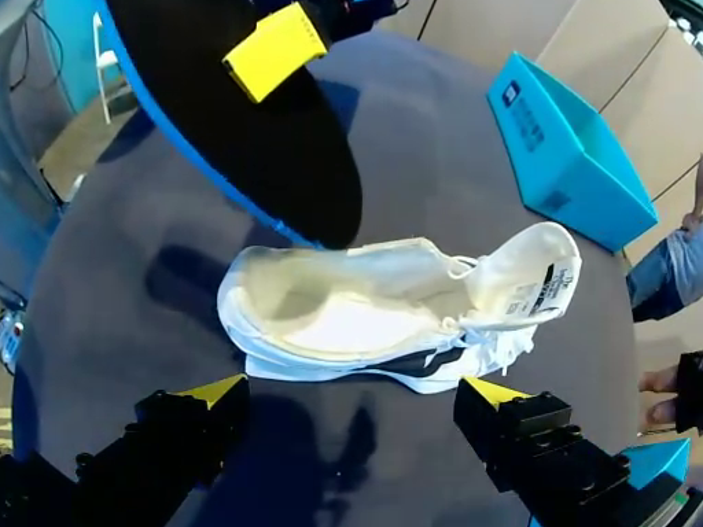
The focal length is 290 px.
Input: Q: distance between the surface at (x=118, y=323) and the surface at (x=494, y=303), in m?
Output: 0.325 metres.
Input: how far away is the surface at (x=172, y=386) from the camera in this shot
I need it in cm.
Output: 19.9 centimetres.
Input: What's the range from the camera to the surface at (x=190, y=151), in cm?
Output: 6.2 centimetres.
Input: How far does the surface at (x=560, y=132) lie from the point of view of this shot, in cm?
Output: 31.0 centimetres.
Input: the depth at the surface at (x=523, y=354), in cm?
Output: 28.3 centimetres.
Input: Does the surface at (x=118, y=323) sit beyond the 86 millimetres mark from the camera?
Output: Yes.
